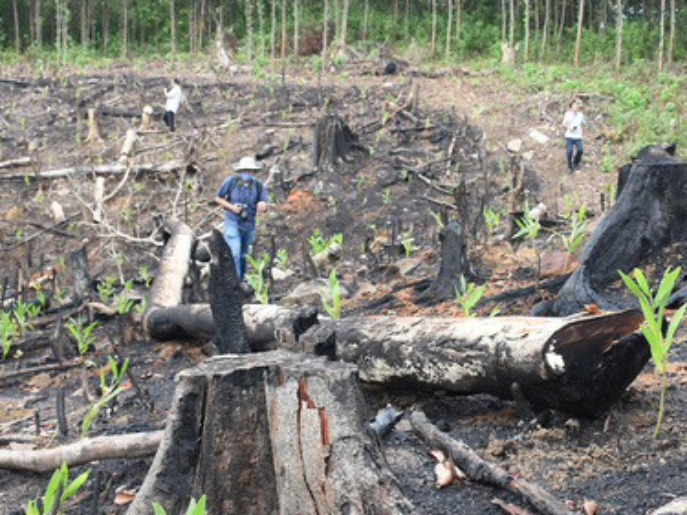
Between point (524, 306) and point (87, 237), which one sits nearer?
point (524, 306)

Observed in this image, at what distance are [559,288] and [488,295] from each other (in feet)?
1.95

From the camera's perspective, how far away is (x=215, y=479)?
2638 mm

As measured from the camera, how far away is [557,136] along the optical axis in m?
17.6

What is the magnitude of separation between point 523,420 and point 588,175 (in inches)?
494

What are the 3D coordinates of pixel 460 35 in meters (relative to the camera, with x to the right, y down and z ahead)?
(4.62, -8.74, 31.03)

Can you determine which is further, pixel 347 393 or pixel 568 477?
pixel 568 477

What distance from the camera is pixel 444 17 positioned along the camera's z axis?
3377cm

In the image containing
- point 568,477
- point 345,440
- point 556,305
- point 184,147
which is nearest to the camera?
point 345,440

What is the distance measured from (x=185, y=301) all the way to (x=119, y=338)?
2.65ft

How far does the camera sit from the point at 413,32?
33.6m

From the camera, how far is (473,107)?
19.9 metres

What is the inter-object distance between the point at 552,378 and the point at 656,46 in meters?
27.5

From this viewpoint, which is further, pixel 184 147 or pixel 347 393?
pixel 184 147

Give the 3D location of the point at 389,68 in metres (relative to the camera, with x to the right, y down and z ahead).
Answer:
(1.43, -5.81, 24.56)

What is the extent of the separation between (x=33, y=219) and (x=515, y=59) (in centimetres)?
1714

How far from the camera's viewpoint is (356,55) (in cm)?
2741

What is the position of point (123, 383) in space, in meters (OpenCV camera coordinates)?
(-1.60, 0.93, 6.28)

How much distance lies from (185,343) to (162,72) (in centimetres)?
2059

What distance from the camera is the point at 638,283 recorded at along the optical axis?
3401mm

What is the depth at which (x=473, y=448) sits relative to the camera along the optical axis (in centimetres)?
356

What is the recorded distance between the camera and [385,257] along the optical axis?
1010 centimetres

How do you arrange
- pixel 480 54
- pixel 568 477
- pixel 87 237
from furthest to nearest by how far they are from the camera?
pixel 480 54 > pixel 87 237 > pixel 568 477
